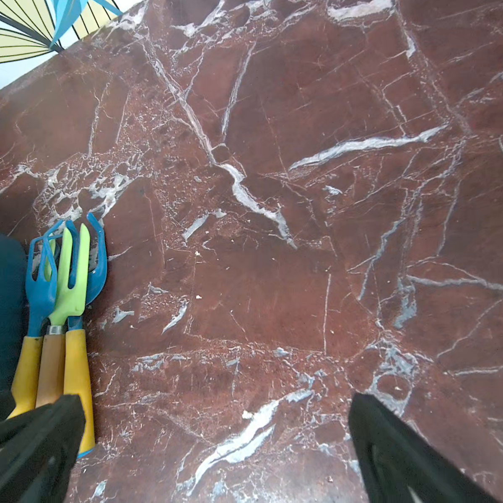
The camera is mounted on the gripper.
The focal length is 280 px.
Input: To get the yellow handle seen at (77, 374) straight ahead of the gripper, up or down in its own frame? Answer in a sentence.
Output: In the gripper's own frame, the vertical direction toward the yellow handle seen at (77, 374) is down.
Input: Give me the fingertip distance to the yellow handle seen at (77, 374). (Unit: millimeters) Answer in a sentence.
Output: The fingertips are 224mm from the yellow handle seen at (77, 374).
